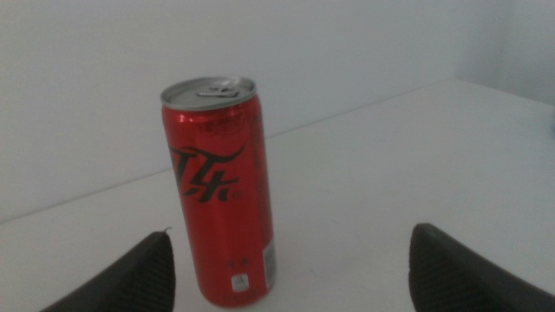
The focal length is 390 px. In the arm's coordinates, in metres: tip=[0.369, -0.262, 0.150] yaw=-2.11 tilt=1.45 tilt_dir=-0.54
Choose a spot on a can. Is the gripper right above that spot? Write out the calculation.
Can: at (222, 187)
Spot straight below the gripper: below the picture
Error right in the picture ≈ -0.035 m
Error up in the picture ≈ 0.092 m
Picture right, in the arm's axes = (cos(yaw), sin(yaw)) = (cos(-2.11), sin(-2.11)) = (-0.513, -0.858)
Picture up, in the arm's axes = (-sin(yaw), cos(yaw)) = (0.858, -0.513)
Move = error right · picture right + error up · picture up = -0.035 · (-0.513, -0.858) + 0.092 · (0.858, -0.513) = (0.097, -0.017) m
New position = tip + move = (0.369, -0.262) + (0.097, -0.017) = (0.466, -0.279) m
Distance to move = √(0.097² + (-0.017)²) = 0.098 m
Lined up (within 0.02 m)? 0.098 ≥ 0.02, so no
